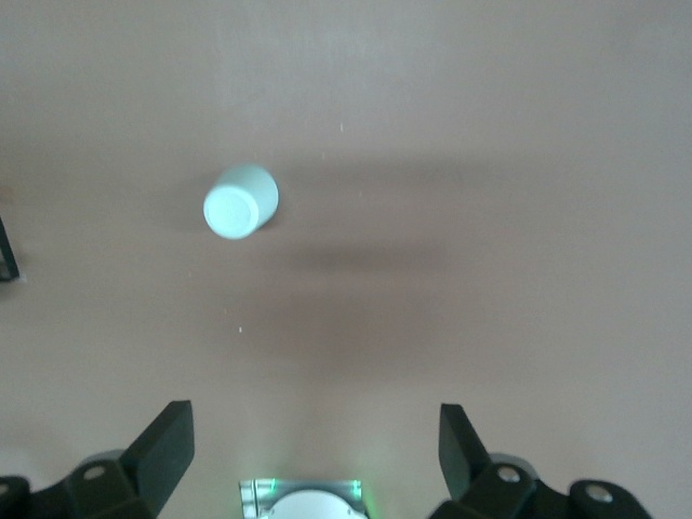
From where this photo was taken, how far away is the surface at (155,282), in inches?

about 21 inches

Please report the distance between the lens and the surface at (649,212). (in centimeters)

about 51 centimeters

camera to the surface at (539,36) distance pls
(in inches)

about 17 inches

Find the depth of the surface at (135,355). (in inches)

about 23 inches

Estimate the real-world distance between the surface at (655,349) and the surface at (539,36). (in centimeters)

about 45 centimeters

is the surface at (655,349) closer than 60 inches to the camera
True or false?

true

